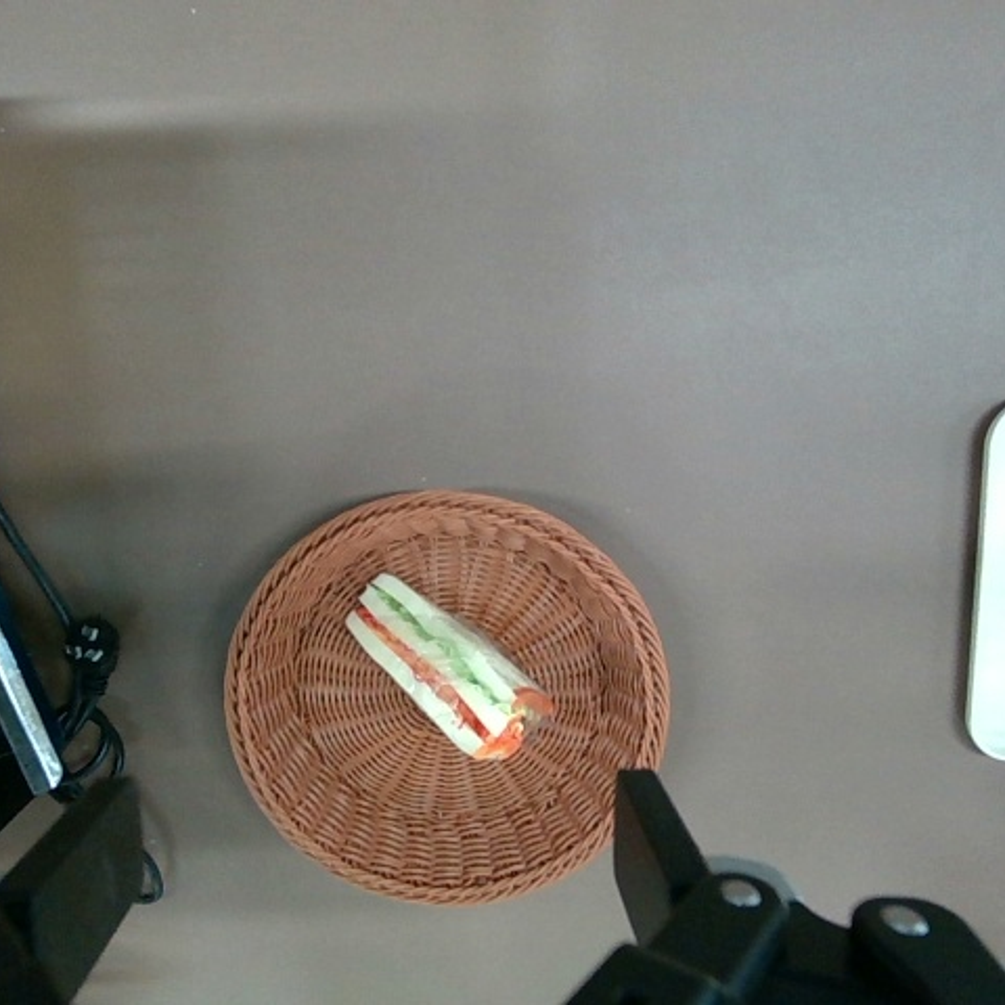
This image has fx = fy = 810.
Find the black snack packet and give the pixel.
Black snack packet not found.
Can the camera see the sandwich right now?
Yes.
